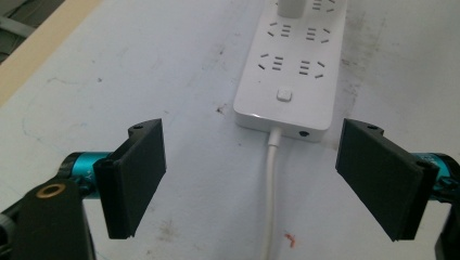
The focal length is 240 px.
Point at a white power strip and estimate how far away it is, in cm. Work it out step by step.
Position in the image: (284, 98)
Opposite edges: (247, 59), (338, 72)
Size in pixels = sqrt((338 - 247)^2 + (72 - 59)^2) = 92 px
Physical size ≈ 8.5 cm
Distance = focal length * physical size / size in pixels = 240 * 8.5 / 92 = 22.2 cm
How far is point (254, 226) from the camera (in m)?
0.20
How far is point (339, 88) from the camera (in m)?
0.24
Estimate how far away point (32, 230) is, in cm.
5.2
